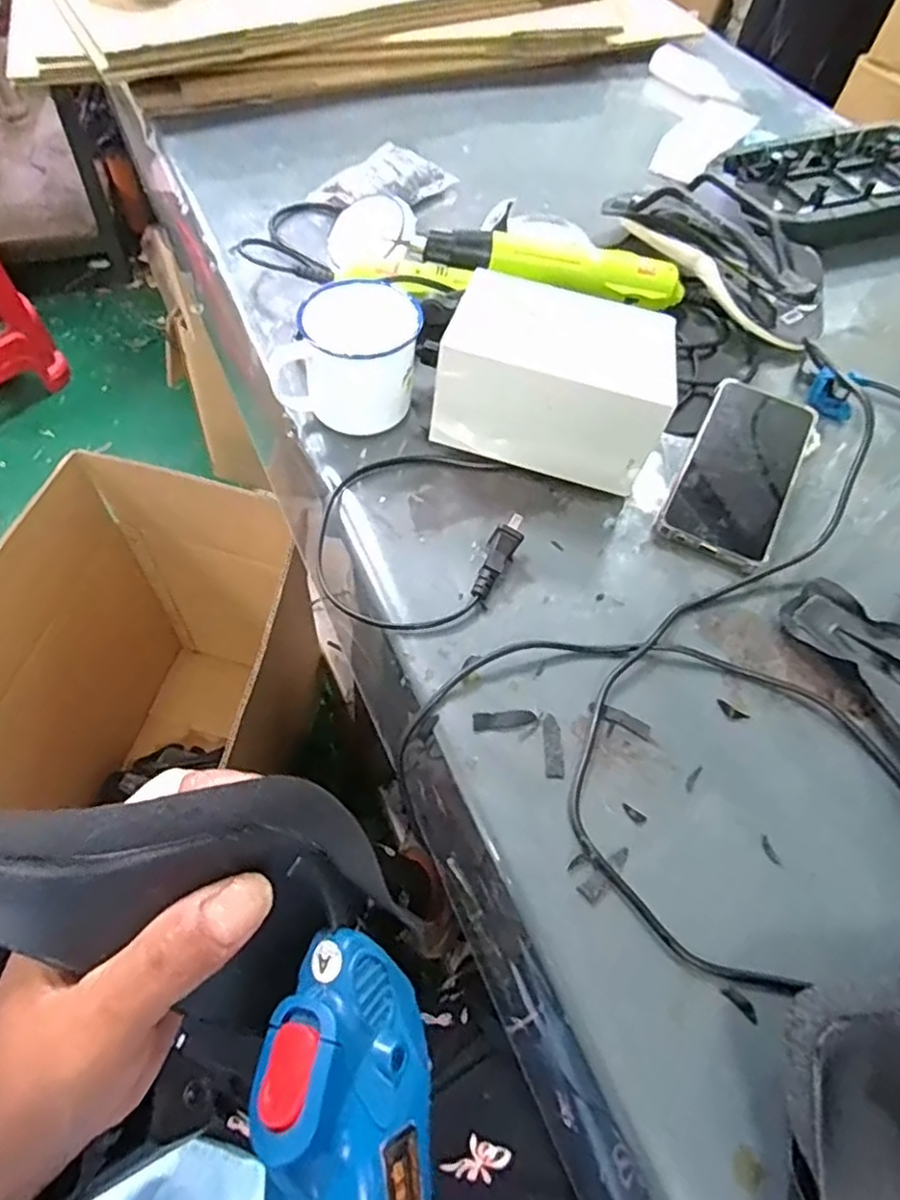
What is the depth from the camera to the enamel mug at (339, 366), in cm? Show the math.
Edges: (346, 280), (346, 436)
Actual size across the view ~ 11.8 cm
Apparent size = 436 - 280 = 156 px
Focal length ~ 680 px
Depth = focal length * actual size / apparent size = 680 * 11.8 / 156 = 51.4 cm
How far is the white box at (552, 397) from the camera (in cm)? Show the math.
Edges: (439, 342), (675, 409)
Actual size across the view ~ 17.9 cm
Apparent size = sqrt((675 - 439)**2 + (409 - 342)**2) = 245 px
Depth = focal length * actual size / apparent size = 680 * 17.9 / 245 = 49.7 cm
